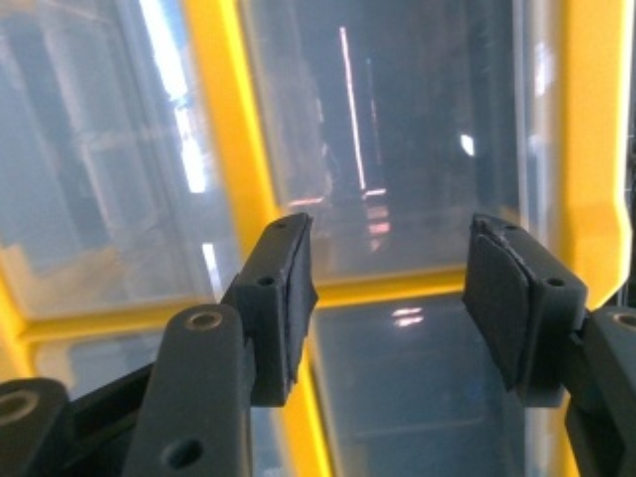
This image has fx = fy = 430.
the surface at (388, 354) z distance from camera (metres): 0.15
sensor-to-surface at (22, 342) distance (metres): 0.15
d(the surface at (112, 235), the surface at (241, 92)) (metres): 0.06
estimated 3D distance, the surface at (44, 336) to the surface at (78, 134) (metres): 0.07
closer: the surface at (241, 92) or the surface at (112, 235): surface at (241, 92)
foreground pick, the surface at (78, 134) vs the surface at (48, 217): surface at (78, 134)
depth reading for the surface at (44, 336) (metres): 0.15
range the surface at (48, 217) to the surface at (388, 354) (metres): 0.12
